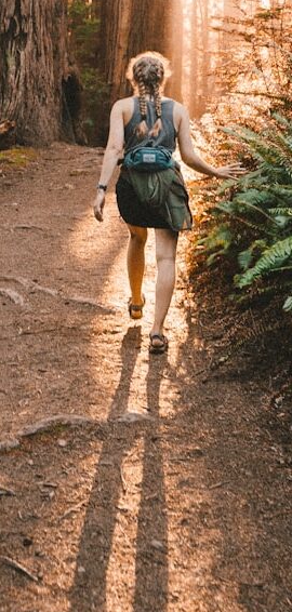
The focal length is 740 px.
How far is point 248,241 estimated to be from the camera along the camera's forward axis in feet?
19.4

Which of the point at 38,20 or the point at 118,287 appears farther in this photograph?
the point at 38,20

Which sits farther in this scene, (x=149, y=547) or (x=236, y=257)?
(x=236, y=257)

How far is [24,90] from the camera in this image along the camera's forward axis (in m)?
11.4

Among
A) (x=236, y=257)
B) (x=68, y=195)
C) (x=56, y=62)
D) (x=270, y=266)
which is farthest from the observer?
(x=56, y=62)

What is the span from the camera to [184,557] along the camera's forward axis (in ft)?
10.6

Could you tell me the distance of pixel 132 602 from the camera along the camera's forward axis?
293 centimetres

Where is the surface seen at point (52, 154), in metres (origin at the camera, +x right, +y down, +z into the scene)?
(-1.47, -2.39, 11.59)

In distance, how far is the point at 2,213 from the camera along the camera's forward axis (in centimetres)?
893

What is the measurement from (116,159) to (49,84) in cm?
705

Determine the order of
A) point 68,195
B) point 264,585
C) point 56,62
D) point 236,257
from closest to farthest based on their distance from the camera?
point 264,585 < point 236,257 < point 68,195 < point 56,62

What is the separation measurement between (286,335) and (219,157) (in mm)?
2405

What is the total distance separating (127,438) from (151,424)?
0.24m

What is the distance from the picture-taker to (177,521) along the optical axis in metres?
3.48

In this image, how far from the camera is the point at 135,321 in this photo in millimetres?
6024

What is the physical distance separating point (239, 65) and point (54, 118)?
199 inches

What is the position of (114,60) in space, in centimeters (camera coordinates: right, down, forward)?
(-64, -493, 1476)

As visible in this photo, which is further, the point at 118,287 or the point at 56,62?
the point at 56,62

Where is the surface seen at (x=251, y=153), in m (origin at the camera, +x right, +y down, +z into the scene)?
(0.87, -1.26, 6.10)

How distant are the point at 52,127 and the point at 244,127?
6146 mm

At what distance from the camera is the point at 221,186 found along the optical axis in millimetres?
5710

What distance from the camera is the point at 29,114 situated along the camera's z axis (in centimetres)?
1157

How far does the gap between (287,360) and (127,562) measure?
2.18 meters
